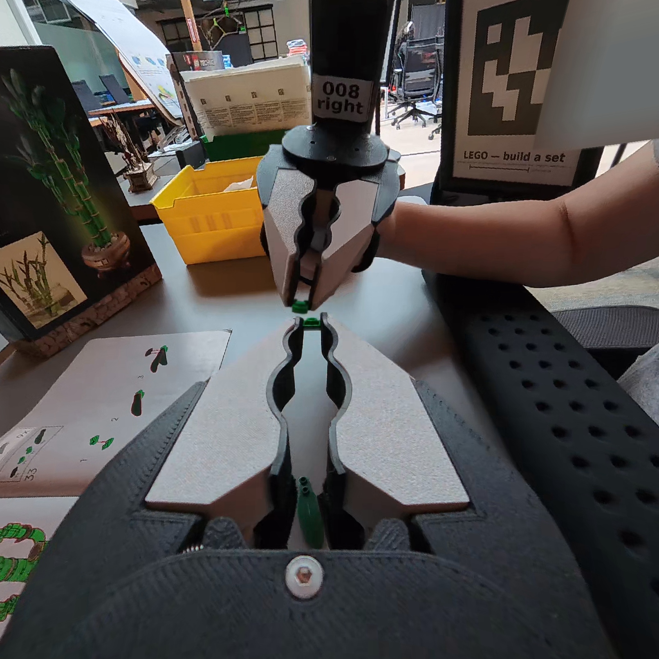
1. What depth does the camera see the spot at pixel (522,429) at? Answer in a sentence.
The camera depth at the spot at pixel (522,429) is 0.232 meters.
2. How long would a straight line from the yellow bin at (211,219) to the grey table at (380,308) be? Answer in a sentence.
distance from the yellow bin at (211,219) to the grey table at (380,308) is roughly 0.279 meters
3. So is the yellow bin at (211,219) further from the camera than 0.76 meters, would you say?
Nope.
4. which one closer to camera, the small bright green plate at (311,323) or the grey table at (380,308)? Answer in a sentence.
Comparing the small bright green plate at (311,323) and the grey table at (380,308), the smaller distance from the camera belongs to the small bright green plate.
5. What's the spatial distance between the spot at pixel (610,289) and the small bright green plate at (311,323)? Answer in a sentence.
The Euclidean distance from the spot at pixel (610,289) to the small bright green plate at (311,323) measures 1.963 meters.
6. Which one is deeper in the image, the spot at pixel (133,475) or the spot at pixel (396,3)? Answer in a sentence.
Given the spot at pixel (396,3) and the spot at pixel (133,475), the farther one from the lens is the spot at pixel (396,3).
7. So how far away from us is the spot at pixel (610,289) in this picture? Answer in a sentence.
Measured from the camera, the spot at pixel (610,289) is 1.607 meters away.
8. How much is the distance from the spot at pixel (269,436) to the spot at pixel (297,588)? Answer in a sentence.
The estimated distance from the spot at pixel (297,588) to the spot at pixel (269,436) is 0.032 meters.
